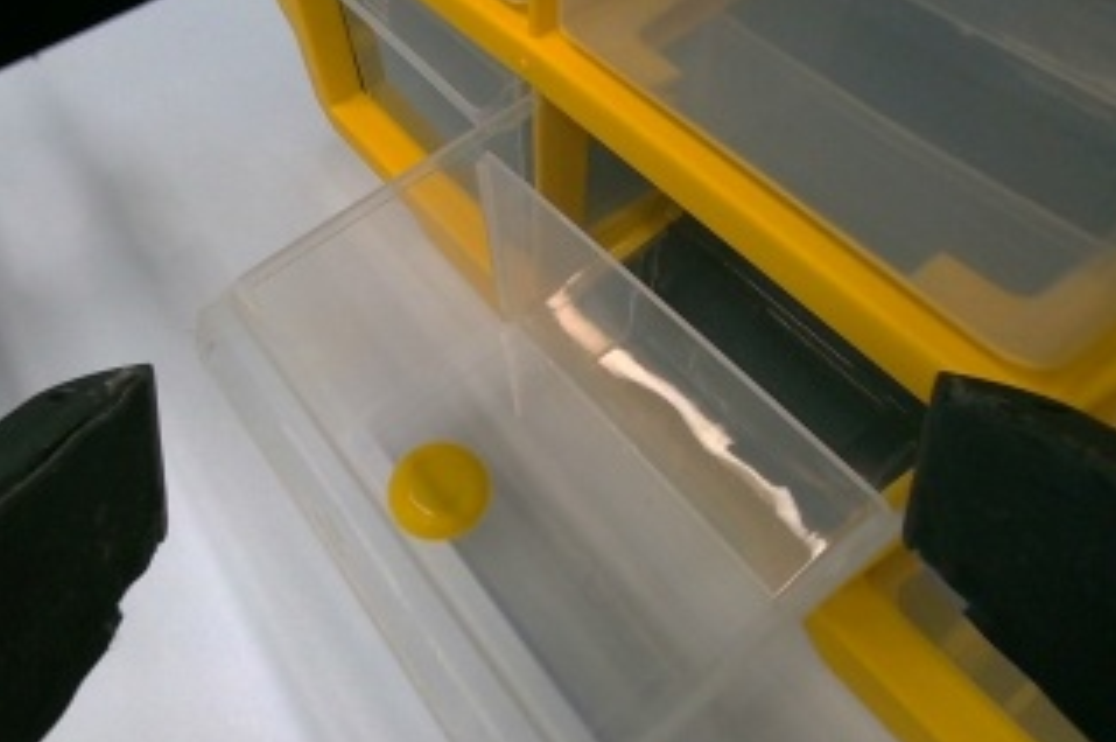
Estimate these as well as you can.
What would you say the width of the small yellow disc is in inches? Answer: 1.1 inches
please estimate depth for the organiser seen at (676, 523)
(Unit: inches) Answer: 8.9 inches
how far is the small yellow disc seen at (439, 477) from the organiser seen at (676, 523) in real life
(Unit: inches) Answer: 2.9 inches
